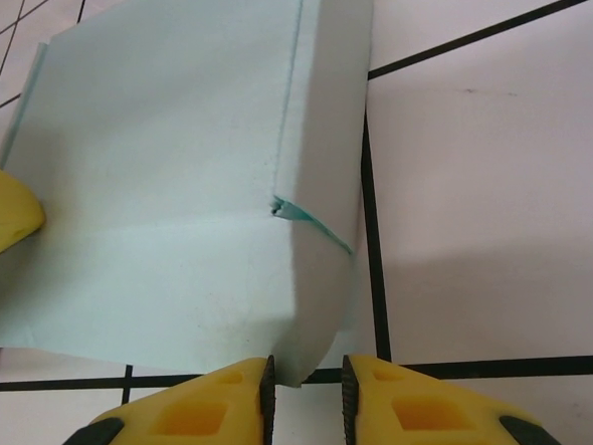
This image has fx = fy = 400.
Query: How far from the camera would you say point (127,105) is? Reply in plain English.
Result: Point (127,105) appears at a camera distance of 15.1 centimetres.
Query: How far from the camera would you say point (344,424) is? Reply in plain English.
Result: Point (344,424) appears at a camera distance of 10.3 centimetres.
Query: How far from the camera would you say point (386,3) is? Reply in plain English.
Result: Point (386,3) appears at a camera distance of 15.0 centimetres.
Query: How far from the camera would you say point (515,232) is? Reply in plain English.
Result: Point (515,232) appears at a camera distance of 10.2 centimetres.
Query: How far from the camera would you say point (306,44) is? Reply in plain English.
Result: Point (306,44) appears at a camera distance of 11.2 centimetres.
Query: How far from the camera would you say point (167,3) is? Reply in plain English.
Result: Point (167,3) appears at a camera distance of 15.9 centimetres.
